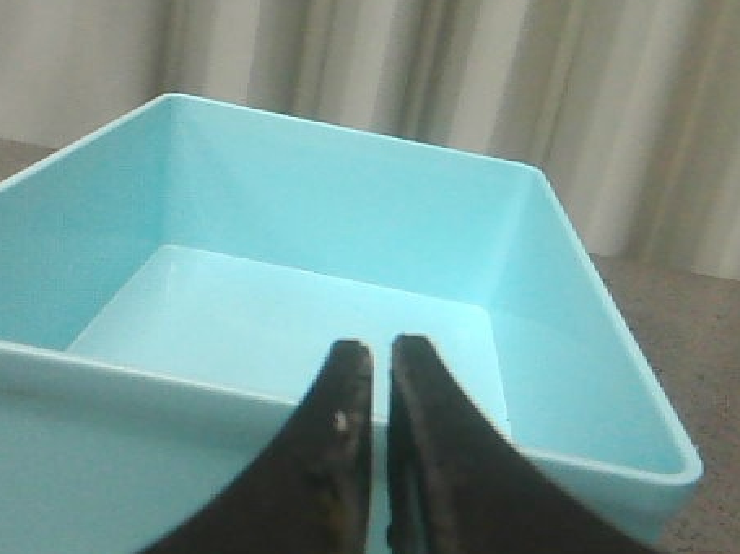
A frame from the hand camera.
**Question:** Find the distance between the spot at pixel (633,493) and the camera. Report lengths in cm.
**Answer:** 21.8 cm

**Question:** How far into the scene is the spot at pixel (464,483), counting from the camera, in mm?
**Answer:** 75 mm

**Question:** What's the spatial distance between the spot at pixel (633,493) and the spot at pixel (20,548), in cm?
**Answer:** 17.3 cm

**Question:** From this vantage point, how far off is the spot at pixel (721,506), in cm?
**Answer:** 40.3 cm

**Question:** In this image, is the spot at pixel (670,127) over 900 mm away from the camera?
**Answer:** no

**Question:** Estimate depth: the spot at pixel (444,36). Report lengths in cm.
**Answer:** 67.3 cm

